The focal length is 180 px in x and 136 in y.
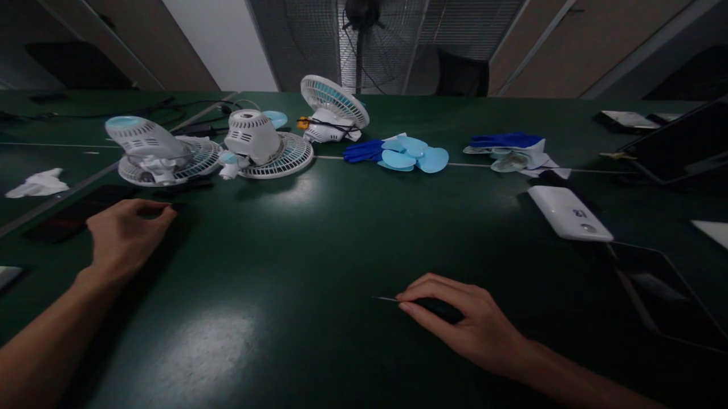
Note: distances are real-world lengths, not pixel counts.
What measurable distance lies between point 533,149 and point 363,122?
1.450ft

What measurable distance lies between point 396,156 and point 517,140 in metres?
0.33

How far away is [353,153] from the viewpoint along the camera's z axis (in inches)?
18.73

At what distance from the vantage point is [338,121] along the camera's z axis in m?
0.46

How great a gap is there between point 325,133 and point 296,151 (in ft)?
0.38

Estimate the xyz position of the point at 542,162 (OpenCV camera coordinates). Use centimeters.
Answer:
(46.3, -14.9, 49.5)

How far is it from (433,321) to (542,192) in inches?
16.27

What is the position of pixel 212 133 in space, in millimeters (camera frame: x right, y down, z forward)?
(-498, -308, 520)

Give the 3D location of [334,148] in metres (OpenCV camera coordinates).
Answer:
(-0.088, -0.217, 0.500)

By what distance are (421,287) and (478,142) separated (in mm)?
537

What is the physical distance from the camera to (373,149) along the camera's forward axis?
1.589ft

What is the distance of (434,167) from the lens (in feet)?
1.48

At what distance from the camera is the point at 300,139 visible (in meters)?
0.47

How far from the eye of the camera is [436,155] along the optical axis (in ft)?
1.52

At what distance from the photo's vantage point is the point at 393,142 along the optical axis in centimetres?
50.1

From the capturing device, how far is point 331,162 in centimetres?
46.8

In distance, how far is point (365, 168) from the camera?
0.46 meters
